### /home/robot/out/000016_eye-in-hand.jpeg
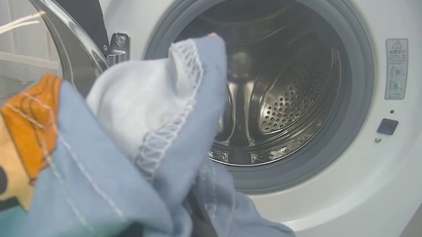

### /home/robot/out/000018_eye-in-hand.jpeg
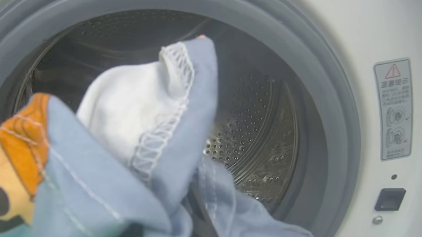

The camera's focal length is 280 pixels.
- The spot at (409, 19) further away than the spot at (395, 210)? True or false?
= False.
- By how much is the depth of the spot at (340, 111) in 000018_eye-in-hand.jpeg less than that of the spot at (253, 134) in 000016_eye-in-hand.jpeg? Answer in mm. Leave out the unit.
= 259
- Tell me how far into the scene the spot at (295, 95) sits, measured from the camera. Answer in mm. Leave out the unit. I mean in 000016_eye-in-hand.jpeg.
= 430
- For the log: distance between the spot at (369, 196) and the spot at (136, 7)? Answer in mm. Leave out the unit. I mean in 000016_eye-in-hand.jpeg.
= 422
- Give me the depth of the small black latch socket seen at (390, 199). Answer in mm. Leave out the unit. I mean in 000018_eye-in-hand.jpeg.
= 238
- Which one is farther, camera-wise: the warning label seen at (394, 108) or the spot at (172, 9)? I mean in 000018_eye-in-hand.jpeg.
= warning label seen at (394, 108)
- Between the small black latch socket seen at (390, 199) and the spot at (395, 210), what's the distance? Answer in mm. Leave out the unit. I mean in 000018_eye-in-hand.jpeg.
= 13
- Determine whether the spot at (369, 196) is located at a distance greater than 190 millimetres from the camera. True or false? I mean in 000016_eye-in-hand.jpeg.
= True.
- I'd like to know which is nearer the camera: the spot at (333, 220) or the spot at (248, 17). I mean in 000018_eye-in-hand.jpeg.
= spot at (248, 17)
